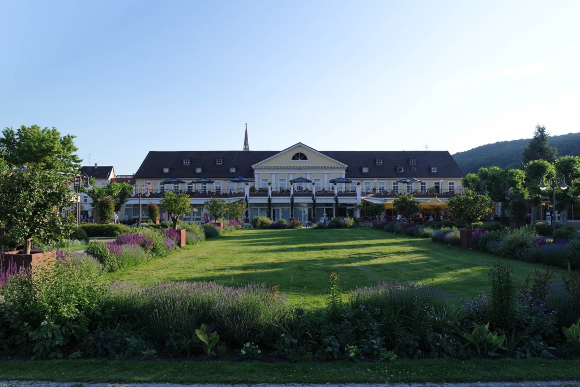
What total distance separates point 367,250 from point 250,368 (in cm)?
1171

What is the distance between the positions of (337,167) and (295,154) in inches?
215

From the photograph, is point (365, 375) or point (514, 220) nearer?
point (365, 375)

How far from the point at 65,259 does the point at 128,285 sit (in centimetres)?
105

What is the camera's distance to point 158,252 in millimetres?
13641

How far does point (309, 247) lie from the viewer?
54.7 ft

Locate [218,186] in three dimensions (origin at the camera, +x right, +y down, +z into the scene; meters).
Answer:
(-8.96, -0.93, 51.44)

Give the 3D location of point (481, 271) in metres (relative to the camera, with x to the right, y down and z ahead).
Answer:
(4.81, 1.96, 10.24)

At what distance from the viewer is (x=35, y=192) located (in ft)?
25.7

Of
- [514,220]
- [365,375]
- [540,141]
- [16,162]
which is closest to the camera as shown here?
[365,375]

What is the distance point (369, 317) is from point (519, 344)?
183cm

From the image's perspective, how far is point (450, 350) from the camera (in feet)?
15.3

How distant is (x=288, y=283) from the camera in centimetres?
881

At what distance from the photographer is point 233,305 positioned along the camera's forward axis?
516 centimetres

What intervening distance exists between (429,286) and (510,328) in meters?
1.55

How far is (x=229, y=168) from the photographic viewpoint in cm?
5294

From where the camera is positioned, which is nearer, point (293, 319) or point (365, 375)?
point (365, 375)

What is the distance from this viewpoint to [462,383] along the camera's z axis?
4.01 m

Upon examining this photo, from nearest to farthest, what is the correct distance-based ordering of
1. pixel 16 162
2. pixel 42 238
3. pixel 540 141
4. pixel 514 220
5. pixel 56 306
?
1. pixel 56 306
2. pixel 42 238
3. pixel 514 220
4. pixel 16 162
5. pixel 540 141

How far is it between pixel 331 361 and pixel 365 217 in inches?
1407

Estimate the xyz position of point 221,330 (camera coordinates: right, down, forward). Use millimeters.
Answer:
(-852, 1705, 5098)

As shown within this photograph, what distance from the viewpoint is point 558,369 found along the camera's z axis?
169 inches
